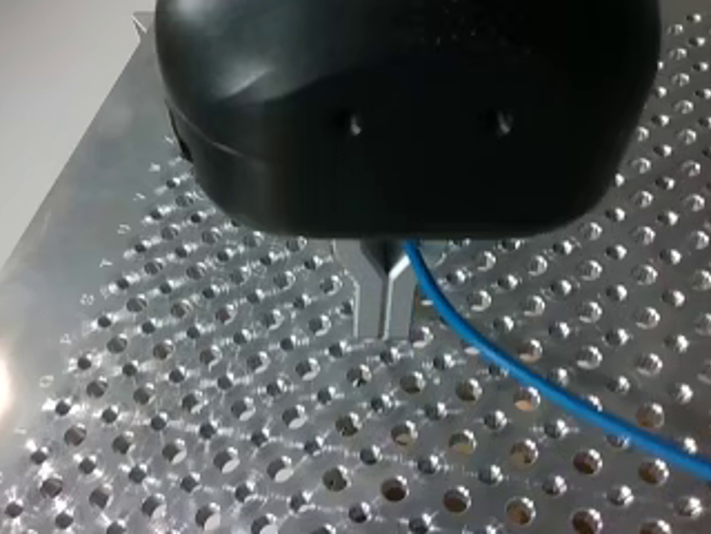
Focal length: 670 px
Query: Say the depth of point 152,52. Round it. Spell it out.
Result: sixteen inches
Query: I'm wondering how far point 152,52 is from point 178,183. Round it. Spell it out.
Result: four inches
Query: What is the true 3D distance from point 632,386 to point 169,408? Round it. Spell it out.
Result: seven inches
